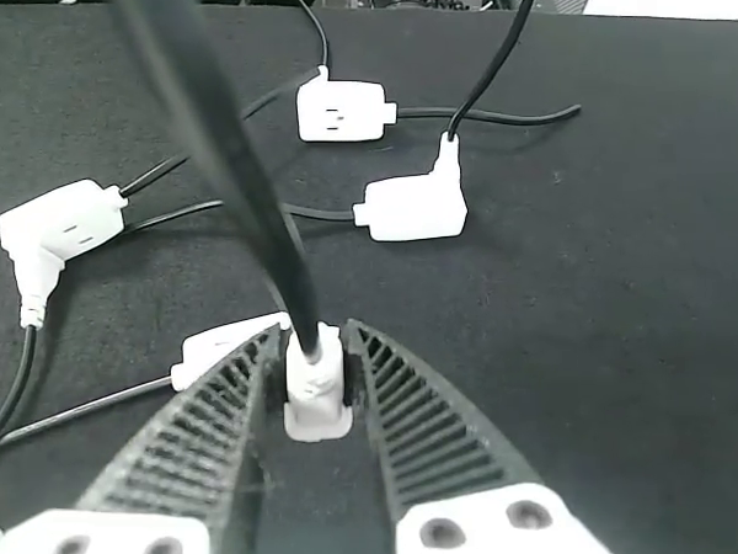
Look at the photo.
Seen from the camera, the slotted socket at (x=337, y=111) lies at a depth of 0.31 m.
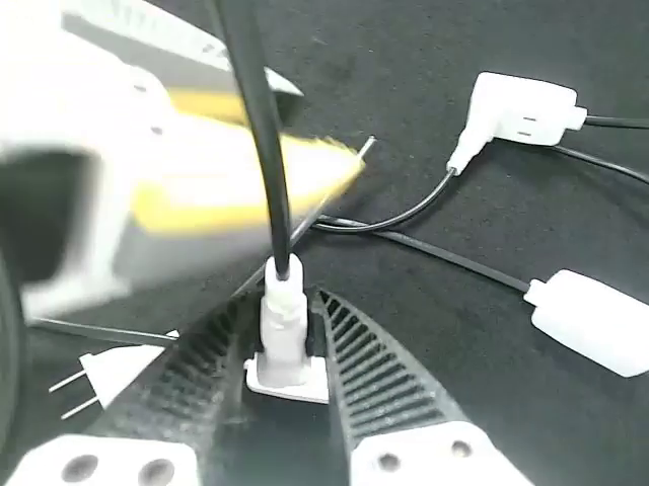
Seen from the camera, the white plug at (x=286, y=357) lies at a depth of 0.13 m.
